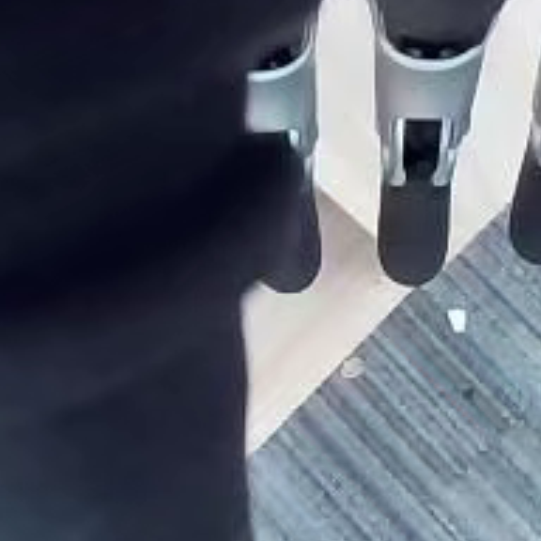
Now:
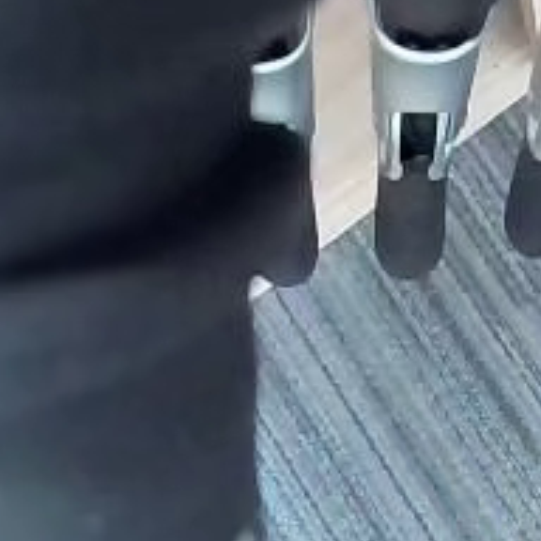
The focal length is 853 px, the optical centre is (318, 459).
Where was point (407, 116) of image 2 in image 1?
on the gripper
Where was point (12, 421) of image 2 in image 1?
on the gripper
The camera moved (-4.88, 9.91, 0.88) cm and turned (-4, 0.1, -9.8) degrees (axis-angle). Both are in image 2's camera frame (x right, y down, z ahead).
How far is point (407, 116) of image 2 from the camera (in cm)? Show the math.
In image 1: it moves with the camera, so can't triangulate
Estimated depth ≈ 13.2 cm
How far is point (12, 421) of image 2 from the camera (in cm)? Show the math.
In image 1: it moves with the camera, so can't triangulate
Estimated depth ≈ 4.4 cm
